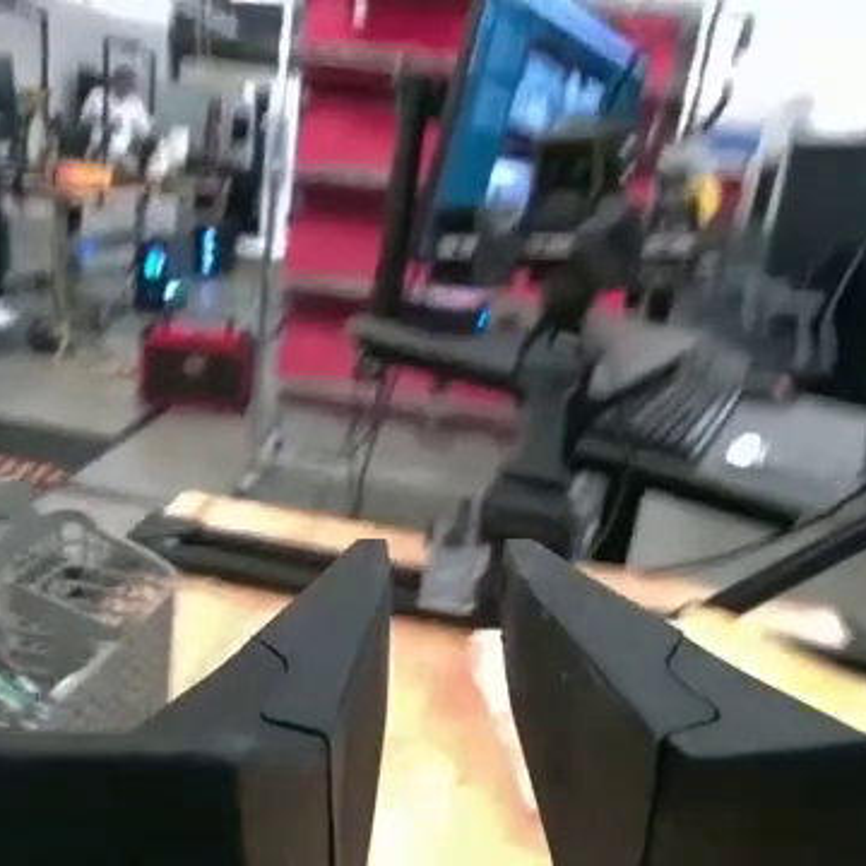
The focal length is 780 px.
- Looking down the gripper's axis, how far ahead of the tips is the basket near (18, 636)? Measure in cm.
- 30.2cm
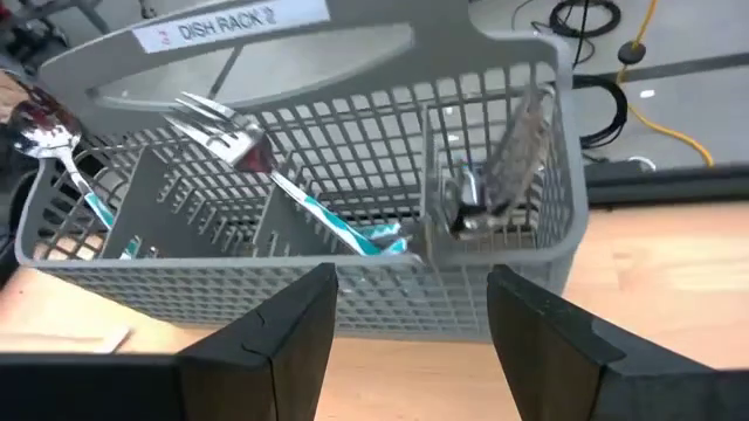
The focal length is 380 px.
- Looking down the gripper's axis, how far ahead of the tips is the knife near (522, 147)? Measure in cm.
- 7.3cm
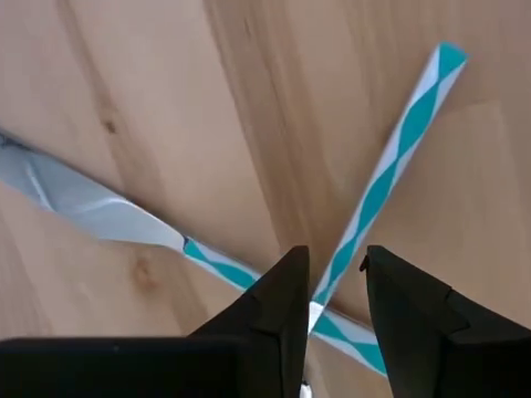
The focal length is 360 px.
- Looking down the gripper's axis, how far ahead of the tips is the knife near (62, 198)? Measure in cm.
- 2.5cm
